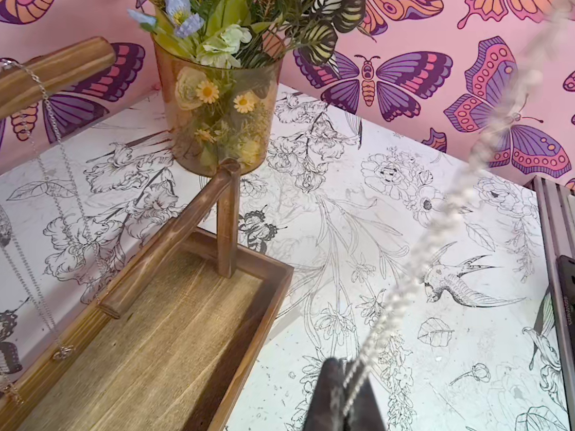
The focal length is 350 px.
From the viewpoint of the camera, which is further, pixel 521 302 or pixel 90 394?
pixel 521 302

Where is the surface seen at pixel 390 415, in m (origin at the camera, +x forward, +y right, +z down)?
(0.073, 0.022, 0.039)

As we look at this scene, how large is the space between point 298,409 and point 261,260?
0.463 feet

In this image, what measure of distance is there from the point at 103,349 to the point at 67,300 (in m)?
0.07

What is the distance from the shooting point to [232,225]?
35.9cm

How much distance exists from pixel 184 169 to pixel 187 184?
0.03 meters

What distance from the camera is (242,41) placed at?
1.449 feet

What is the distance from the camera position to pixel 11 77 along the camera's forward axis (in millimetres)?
186

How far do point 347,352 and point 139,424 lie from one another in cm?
19.1

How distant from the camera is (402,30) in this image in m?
0.59

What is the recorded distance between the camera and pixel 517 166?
0.64 meters

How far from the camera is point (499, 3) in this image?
0.50 metres

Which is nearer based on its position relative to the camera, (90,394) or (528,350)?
(90,394)

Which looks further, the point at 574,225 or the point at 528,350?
the point at 574,225

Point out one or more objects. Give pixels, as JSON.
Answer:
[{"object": "silver necklace", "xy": [472, 168]}]

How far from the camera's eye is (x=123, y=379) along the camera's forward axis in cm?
34.5

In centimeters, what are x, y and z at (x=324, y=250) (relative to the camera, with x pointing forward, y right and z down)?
(46.2, 5.1, 4.2)

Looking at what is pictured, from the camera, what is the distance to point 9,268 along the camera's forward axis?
407 mm
